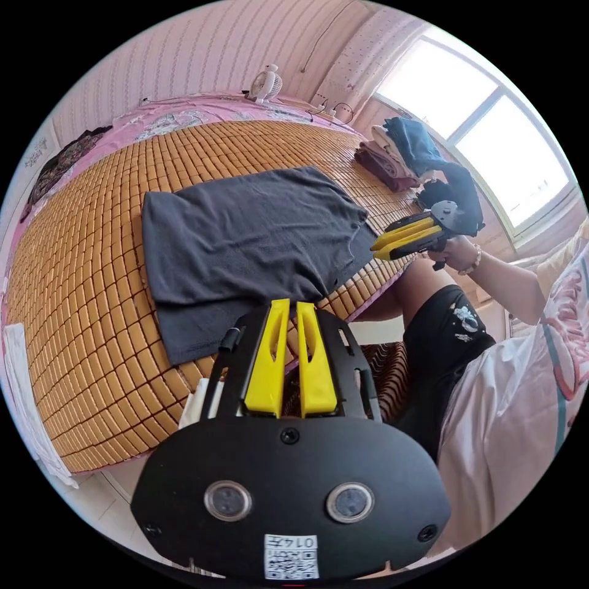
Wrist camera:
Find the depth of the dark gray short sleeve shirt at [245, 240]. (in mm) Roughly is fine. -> Approximately 319 millimeters
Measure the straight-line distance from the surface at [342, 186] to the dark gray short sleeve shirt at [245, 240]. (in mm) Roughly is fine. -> Approximately 431 millimeters
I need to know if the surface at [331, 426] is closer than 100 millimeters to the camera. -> Yes
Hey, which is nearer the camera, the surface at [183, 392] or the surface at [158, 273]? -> The surface at [183, 392]
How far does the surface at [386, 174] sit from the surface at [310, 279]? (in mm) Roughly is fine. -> Approximately 755 millimeters
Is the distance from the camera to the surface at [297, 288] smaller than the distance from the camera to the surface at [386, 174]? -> Yes
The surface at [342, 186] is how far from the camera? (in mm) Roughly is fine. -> Approximately 518 millimeters
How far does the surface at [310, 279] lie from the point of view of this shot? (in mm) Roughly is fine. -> Approximately 337 millimeters
